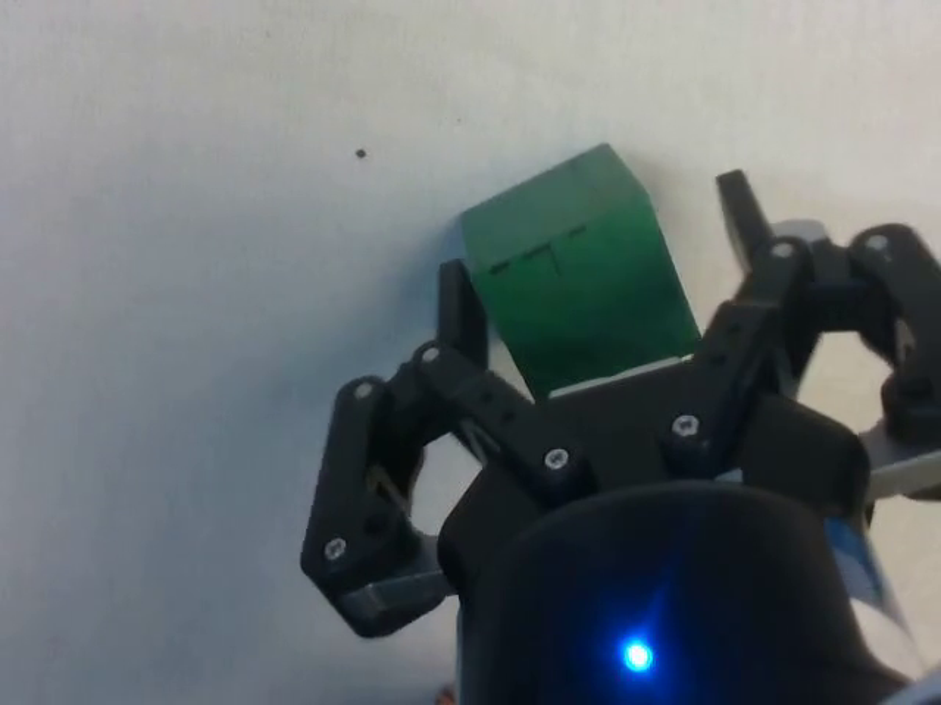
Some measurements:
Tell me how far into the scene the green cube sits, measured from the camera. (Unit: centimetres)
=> 22.9 cm.
